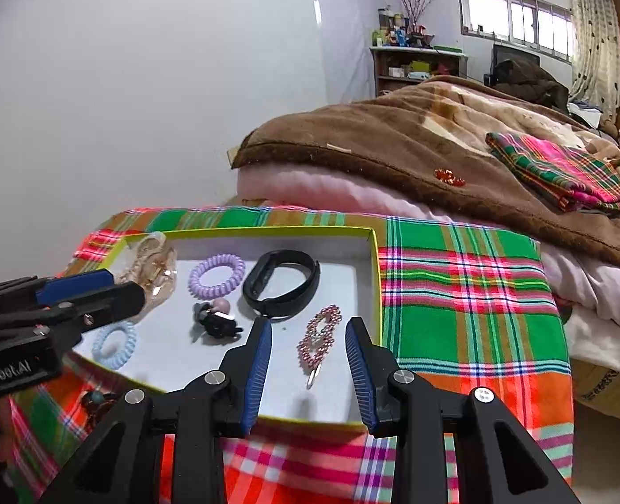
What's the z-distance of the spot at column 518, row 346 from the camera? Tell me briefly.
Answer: I'd estimate 0.148 m.
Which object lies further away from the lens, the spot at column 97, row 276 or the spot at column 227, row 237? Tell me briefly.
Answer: That's the spot at column 227, row 237.
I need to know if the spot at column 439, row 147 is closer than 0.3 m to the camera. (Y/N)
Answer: N
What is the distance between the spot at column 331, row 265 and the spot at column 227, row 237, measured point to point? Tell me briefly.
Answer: Estimated: 0.099 m.
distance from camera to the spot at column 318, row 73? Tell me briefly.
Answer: About 1.359 m.
